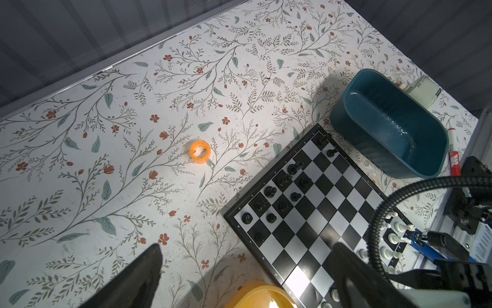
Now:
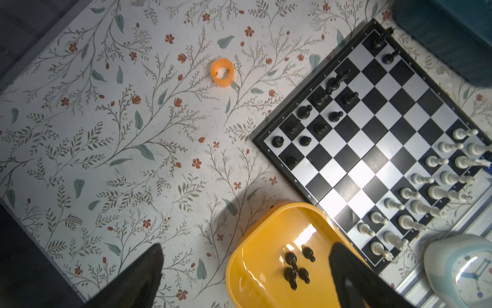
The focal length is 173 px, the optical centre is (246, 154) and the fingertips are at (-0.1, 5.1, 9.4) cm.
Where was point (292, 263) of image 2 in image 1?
out of view
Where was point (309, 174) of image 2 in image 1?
[275, 250]
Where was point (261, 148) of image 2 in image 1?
[231, 224]
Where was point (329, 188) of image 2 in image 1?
[293, 265]
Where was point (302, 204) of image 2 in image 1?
[270, 287]
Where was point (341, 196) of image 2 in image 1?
[305, 274]
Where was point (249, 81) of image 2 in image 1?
[224, 160]
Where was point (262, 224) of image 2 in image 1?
out of view
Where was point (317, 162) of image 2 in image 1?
[282, 239]
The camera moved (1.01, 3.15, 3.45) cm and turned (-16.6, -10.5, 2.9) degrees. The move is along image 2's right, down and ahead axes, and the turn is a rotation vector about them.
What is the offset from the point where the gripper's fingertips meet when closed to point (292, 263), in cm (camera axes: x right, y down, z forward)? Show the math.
Same point in image 1: out of view, so can't triangulate
Depth by eye ≈ 27.6 cm
Right of the camera ≈ 7.4 cm
Down from the camera ≈ 16.3 cm
From the fingertips = (right, down, depth) − fingertips = (7.4, 16.3, 27.6) − (-0.1, 5.1, 9.4) = (7.5, 11.2, 18.2) cm
Would closing now pinch that exact spot? no
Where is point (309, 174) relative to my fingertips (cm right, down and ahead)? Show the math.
Same point in image 1: (275, 250)
Lens distortion: small, but non-square pixels can throw off triangulation
Depth by eye ≈ 27.9 cm
Right of the camera ≈ 10.3 cm
Down from the camera ≈ 3.0 cm
From the fingertips = (right, down, depth) − fingertips = (10.3, 3.0, 27.9) − (-0.1, 5.1, 9.4) = (10.4, -2.1, 18.5) cm
Would closing now pinch that exact spot? no
